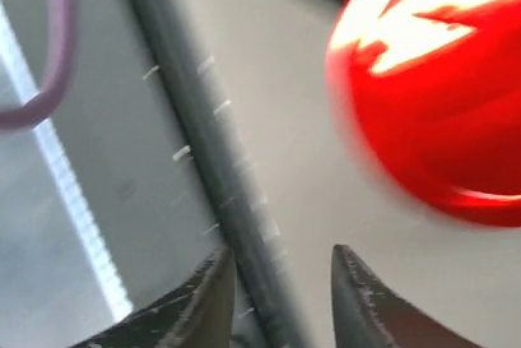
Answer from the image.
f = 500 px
Q1. How far is the red round lid at x=512, y=61 from my fingertips in inches? A rough figure will do. Tell me briefly.
A1. About 3 inches straight-line.

